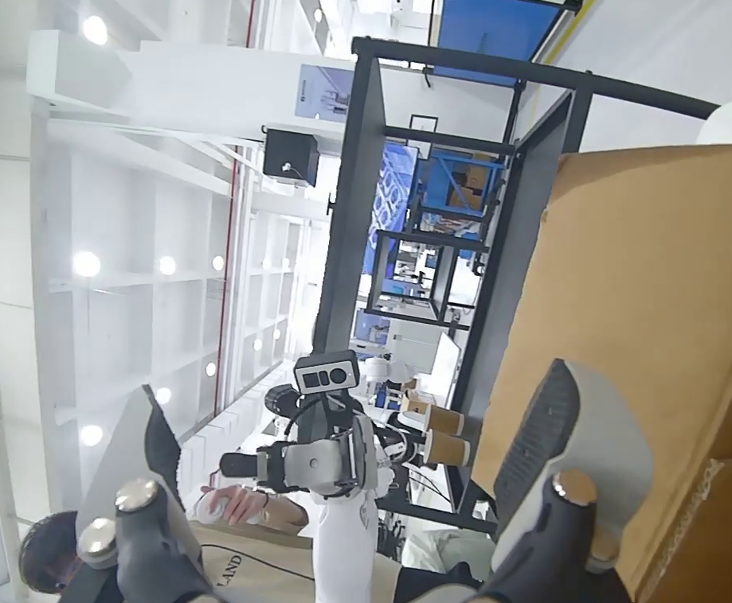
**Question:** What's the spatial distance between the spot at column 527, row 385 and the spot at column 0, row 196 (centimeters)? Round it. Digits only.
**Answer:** 363

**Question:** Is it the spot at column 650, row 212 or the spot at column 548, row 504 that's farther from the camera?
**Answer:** spot at column 650, row 212

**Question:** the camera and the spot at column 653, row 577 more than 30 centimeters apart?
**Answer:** No

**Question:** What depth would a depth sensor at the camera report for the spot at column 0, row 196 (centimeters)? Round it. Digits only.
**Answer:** 259

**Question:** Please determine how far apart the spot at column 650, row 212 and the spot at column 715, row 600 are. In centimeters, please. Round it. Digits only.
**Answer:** 19

